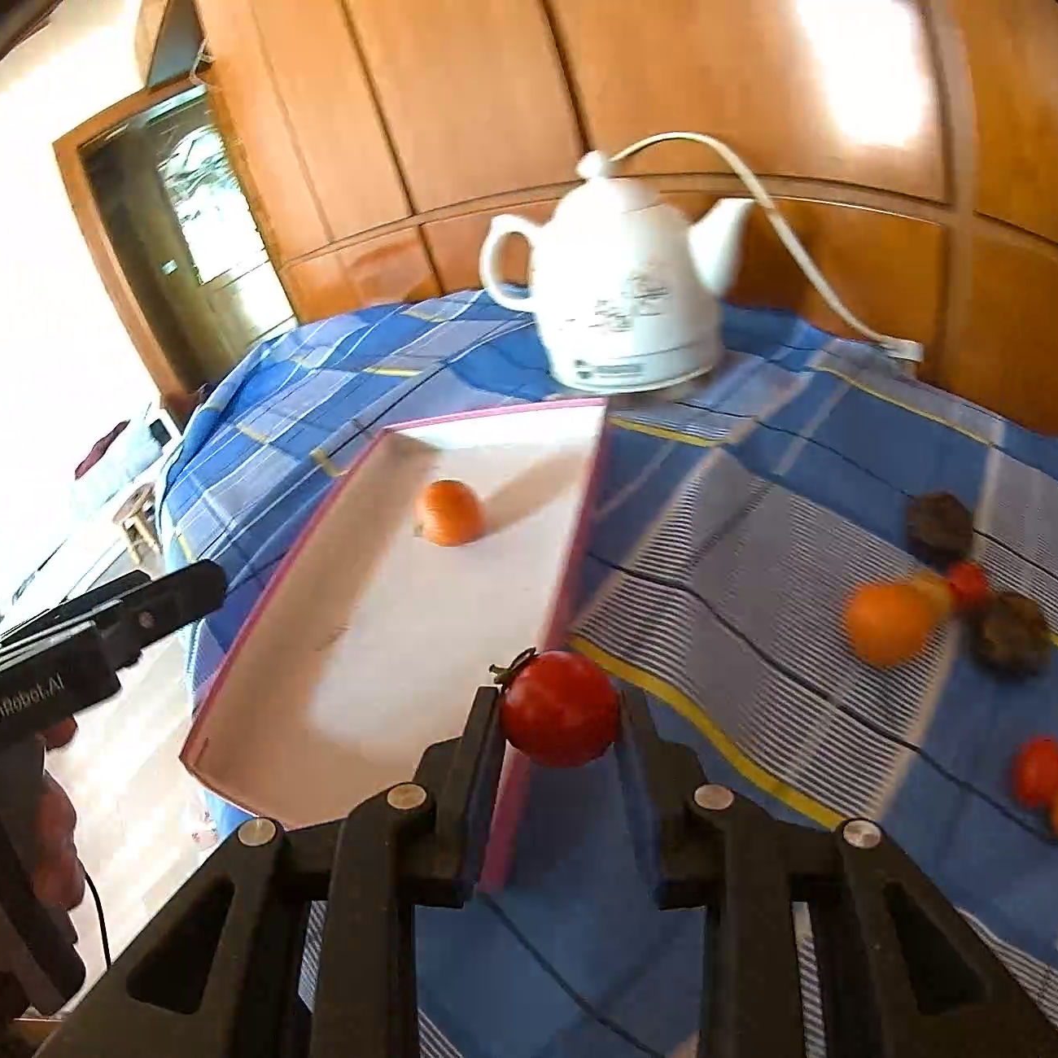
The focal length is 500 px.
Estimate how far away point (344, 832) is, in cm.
6.7
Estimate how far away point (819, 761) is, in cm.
17.2
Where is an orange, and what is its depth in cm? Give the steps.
Position in the image: (448, 512)
Opposite edges: (443, 480), (454, 545)
Size in pixels = sqrt((454 - 443)**2 + (545 - 480)**2) = 66 px
Actual size ~ 3.8 cm
Depth = focal length * actual size / size in pixels = 500 * 3.8 / 66 = 28.8 cm
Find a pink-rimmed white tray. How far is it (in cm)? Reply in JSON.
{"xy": [367, 644], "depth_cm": 26.3}
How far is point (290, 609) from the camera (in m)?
0.29
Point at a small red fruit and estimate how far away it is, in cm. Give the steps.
Position in the image: (557, 703)
Opposite edges: (548, 652), (570, 767)
Size in pixels = sqrt((570 - 548)**2 + (767 - 652)**2) = 117 px
Actual size ~ 2.8 cm
Depth = focal length * actual size / size in pixels = 500 * 2.8 / 117 = 12.0 cm
